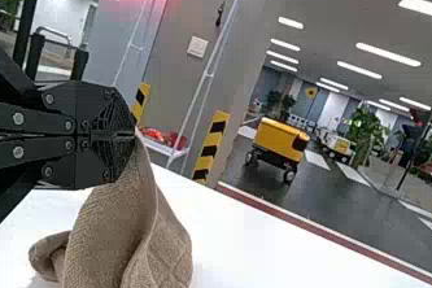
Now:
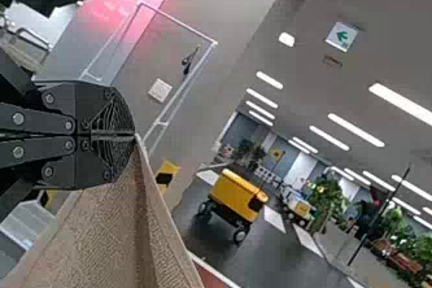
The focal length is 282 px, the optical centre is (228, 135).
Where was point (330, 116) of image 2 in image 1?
[358, 45]
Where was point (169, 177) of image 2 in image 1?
[222, 124]
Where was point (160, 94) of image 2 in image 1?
[198, 50]
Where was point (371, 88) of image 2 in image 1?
[401, 3]
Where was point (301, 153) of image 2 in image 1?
[331, 93]
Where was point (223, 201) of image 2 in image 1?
[268, 147]
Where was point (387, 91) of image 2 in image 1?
[419, 2]
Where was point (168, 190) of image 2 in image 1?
[223, 138]
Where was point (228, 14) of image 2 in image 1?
out of view
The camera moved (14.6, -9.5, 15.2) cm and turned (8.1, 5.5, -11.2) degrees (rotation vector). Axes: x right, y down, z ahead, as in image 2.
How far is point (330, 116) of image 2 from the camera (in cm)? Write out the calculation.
In image 1: (358, 45)
Lens distortion: small
With the camera's turn undone = (358, 45) rotated by (-8.1, -5.5, 11.2) degrees = (334, 112)
Disparity in x = 334 − 330 = 4 px, too small to triangulate
Estimated depth ≈ 605.6 cm
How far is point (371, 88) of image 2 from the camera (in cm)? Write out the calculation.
In image 1: (401, 3)
Lens distortion: small
With the camera's turn undone = (401, 3) rotated by (-8.1, -5.5, 11.2) degrees = (375, 84)
Disparity in x = 375 − 371 = 4 px, too small to triangulate
Estimated depth ≈ 366.4 cm
